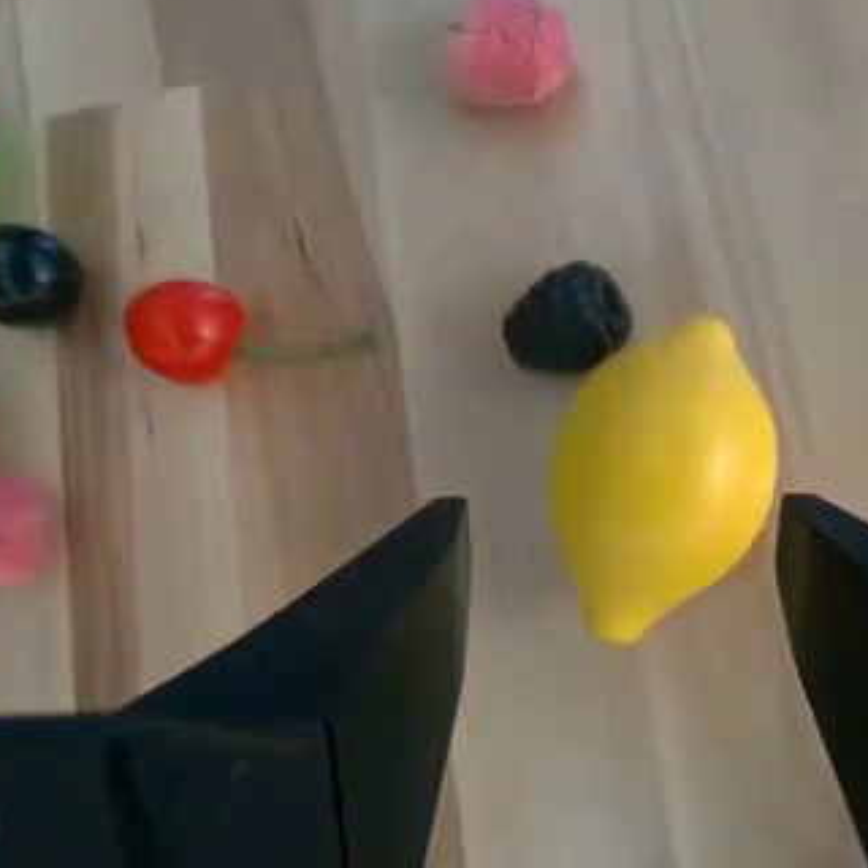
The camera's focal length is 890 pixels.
Turned upside down, would this picture show the small red tomato seen at (183, 313) on the gripper's left?
no

If the small red tomato seen at (183, 313) is going to bump into the yellow toy lemon by moving sideways, it has to move which way in the picture, right or left?
right

